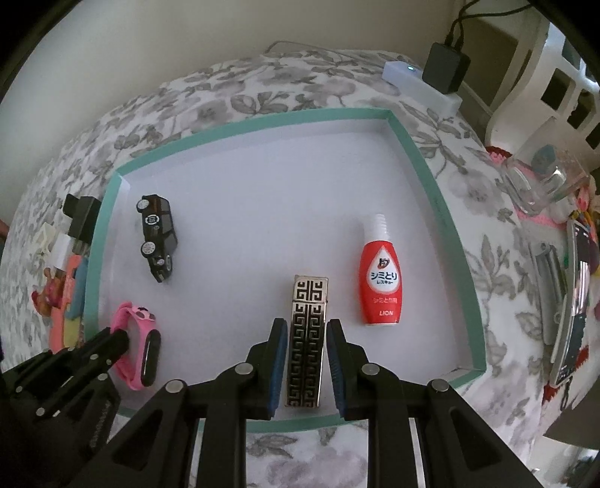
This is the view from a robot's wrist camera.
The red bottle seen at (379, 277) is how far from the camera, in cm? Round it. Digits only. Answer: 13
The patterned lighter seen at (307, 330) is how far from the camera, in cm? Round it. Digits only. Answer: 13
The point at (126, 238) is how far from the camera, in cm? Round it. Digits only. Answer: 17
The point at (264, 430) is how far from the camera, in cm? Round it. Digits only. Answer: 10
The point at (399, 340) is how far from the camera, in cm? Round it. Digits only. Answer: 14
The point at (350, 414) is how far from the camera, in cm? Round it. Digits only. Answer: 6
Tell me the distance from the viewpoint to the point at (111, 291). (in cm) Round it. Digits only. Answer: 16
